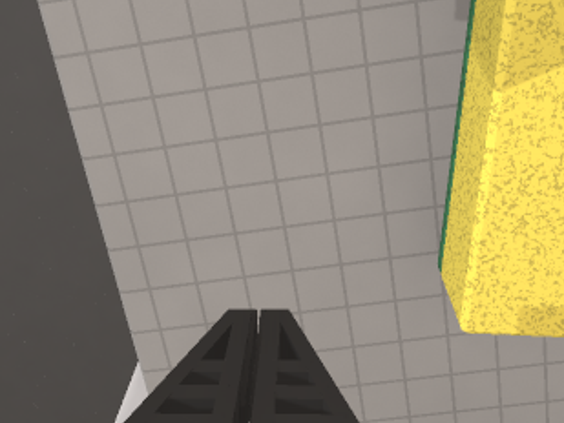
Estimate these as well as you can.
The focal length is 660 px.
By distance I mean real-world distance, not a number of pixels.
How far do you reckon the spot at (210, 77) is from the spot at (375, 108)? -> Around 0.056 m
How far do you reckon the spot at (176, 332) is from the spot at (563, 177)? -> Around 0.152 m
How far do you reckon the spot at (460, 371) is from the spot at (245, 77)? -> Around 0.142 m
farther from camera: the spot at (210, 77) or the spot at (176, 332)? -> The spot at (176, 332)
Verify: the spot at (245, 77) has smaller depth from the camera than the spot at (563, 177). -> No
